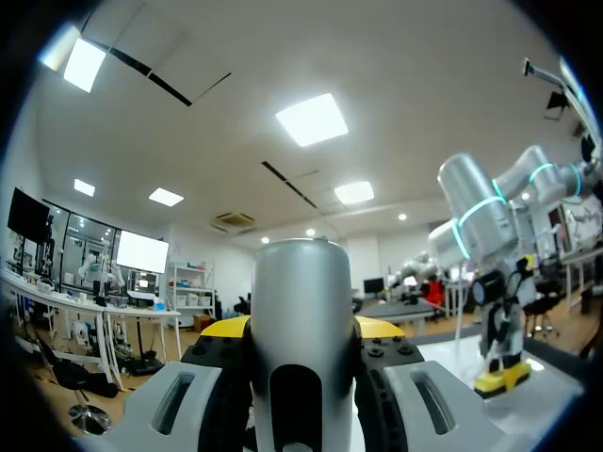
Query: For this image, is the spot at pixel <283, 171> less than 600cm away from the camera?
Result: yes
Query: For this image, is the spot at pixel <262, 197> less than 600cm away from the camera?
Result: yes
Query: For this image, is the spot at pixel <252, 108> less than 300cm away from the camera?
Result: yes
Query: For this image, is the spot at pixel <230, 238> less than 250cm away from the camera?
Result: no
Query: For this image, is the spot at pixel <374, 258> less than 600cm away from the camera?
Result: yes
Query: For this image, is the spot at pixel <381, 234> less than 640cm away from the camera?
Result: yes
